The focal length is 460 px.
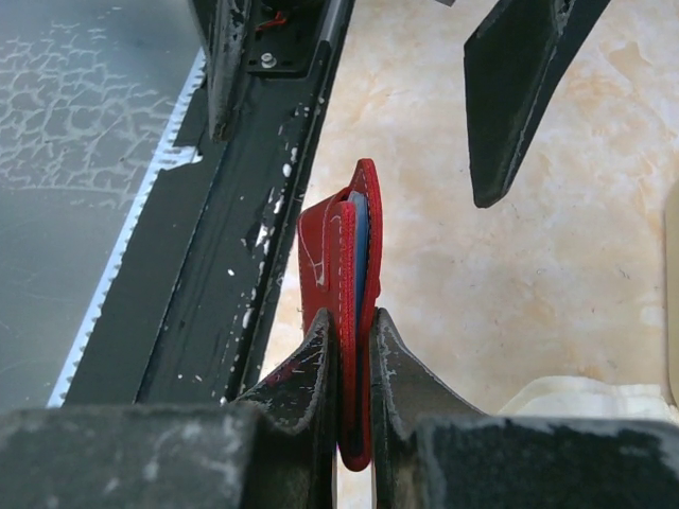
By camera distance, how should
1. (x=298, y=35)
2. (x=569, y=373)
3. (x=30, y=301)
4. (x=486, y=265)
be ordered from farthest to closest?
(x=298, y=35)
(x=30, y=301)
(x=486, y=265)
(x=569, y=373)

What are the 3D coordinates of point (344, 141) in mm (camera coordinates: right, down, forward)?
(5, -93, 379)

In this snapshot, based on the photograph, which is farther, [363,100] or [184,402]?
[363,100]

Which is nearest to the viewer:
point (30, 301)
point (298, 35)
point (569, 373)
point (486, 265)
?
point (569, 373)

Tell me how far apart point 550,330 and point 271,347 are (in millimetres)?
184

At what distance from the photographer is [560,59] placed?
0.447ft

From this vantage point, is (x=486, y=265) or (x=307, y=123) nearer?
(x=486, y=265)

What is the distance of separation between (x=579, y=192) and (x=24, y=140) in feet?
1.605

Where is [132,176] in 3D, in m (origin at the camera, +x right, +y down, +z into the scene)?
(-0.175, -0.066, 0.401)

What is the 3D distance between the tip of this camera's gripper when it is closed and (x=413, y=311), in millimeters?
163

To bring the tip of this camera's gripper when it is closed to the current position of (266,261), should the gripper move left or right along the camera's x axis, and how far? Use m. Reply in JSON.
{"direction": "left", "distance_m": 0.059}

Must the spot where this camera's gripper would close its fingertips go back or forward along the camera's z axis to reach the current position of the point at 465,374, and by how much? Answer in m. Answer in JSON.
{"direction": "forward", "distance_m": 0.132}

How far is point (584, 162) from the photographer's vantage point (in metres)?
0.324

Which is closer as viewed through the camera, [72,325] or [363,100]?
[72,325]

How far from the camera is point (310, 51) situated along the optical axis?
1.378ft

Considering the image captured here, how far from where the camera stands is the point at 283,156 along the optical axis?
1.257 ft

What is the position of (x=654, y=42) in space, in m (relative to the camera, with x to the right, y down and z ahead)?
(0.257, -0.173, 0.355)

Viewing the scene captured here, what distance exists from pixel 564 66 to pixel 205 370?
278 mm

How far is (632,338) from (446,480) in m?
0.294

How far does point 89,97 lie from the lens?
17.98 inches

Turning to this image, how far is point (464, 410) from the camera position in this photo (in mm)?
73

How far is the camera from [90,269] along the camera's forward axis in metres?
0.368

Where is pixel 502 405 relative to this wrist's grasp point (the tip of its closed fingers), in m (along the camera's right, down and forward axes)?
(0.092, 0.069, 0.119)

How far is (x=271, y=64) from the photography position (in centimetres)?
41.9

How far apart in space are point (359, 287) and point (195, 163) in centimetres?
30.7

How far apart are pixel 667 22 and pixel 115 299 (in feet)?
1.625

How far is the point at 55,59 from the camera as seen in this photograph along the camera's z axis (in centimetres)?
49.4
